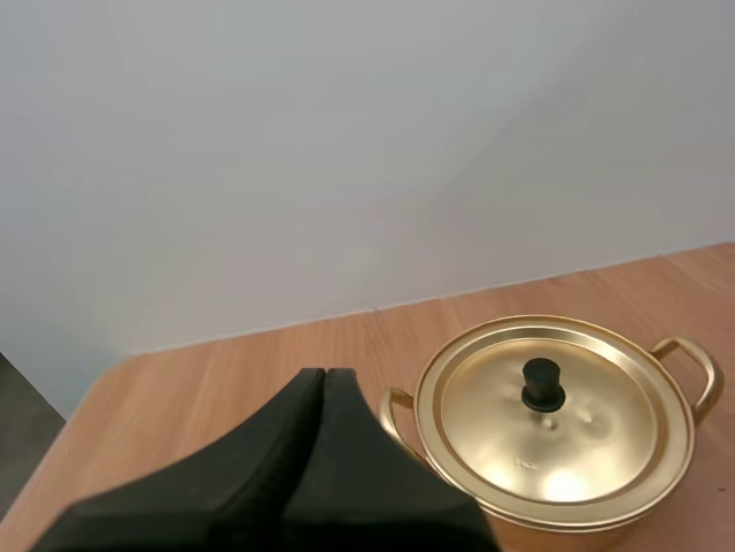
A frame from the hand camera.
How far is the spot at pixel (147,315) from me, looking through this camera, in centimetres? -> 52.2 centimetres
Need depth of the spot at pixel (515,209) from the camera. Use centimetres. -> 47.6 centimetres
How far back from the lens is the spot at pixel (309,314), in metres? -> 0.535 metres
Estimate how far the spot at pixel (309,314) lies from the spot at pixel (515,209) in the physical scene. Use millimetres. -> 263 millimetres
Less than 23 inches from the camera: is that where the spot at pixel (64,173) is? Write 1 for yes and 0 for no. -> 1
